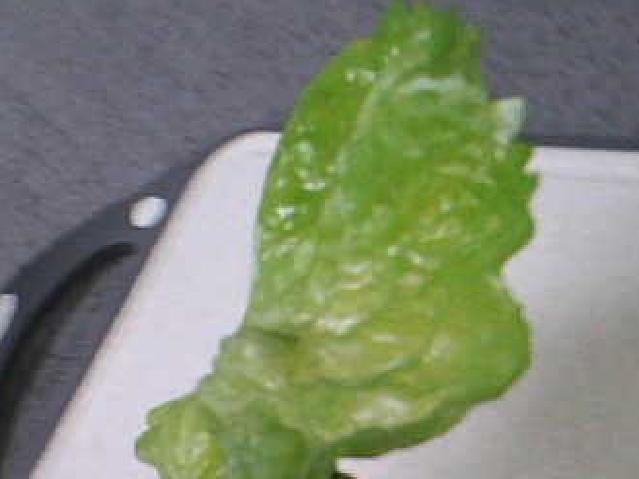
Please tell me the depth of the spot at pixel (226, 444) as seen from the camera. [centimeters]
12.8 cm
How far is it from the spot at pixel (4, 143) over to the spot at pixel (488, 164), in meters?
0.441 m
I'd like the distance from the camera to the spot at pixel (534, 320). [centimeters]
27.7 cm
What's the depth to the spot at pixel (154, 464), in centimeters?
14.7 cm
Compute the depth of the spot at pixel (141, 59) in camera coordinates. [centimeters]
49.3 cm
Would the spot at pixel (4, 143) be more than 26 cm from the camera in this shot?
yes
